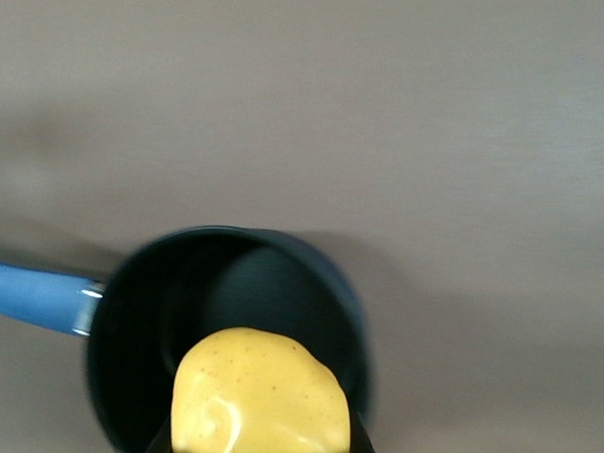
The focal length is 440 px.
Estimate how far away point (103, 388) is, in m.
0.27
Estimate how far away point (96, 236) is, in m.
0.34
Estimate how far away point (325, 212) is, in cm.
30.1
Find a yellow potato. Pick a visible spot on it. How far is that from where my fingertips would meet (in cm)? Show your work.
Where the fingertips would meet: at (265, 432), depth ≈ 16.4 cm
Yellow potato: at (260, 412), depth ≈ 12.8 cm
Ahead = object depth - fingertip depth = 12.8 - 16.4 = -3.6 cm
Right of the fingertips ≈ 0.1 cm
Down from the fingertips ≈ -1.9 cm
Total distance = √(ahead² + right² + down²) = √((-3.6)² + 0.1² + (-1.9)²) = 4.1 cm
